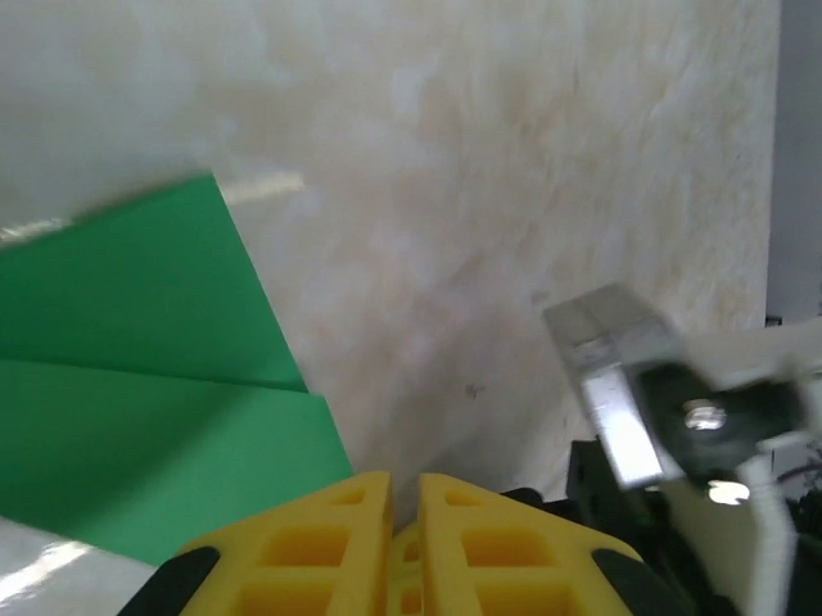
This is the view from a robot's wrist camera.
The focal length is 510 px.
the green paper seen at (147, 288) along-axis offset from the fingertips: 27 mm
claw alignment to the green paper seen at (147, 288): left by 54 mm and up by 30 mm
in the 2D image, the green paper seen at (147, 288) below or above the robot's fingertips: above
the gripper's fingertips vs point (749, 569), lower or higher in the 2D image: higher
